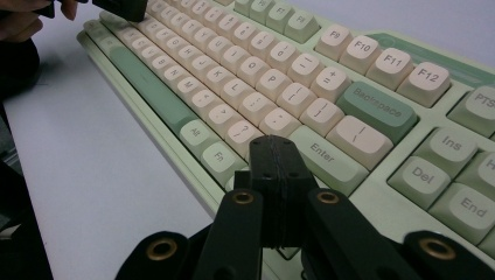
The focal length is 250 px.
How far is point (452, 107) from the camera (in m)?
0.125
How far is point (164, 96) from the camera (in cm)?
17.2
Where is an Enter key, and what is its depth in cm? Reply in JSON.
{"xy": [326, 156], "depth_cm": 12.3}
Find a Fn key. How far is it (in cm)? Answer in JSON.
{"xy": [222, 156], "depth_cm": 13.6}
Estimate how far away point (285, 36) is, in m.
0.178
